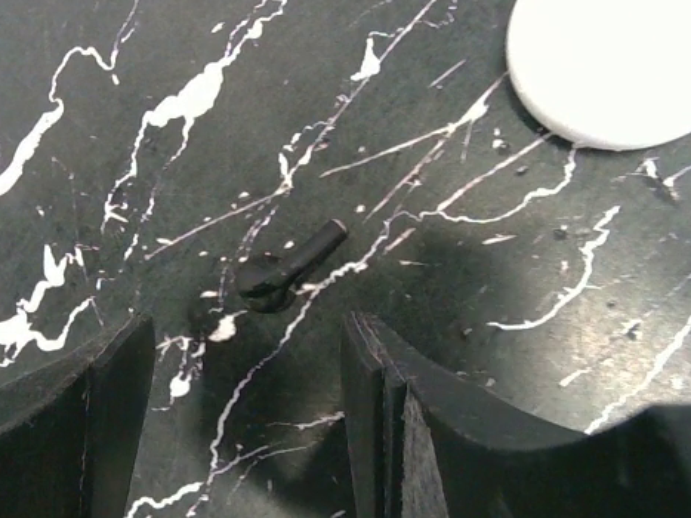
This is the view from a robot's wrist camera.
### Where should a text box go to avoid covering the white round puck, right or left?
a: right
b: left
b

### In image pixels, stepping by dx = x of the white round puck minus x of the black earbud at pixel <268, 277> moves you which way, left or right?
a: right
b: left
a

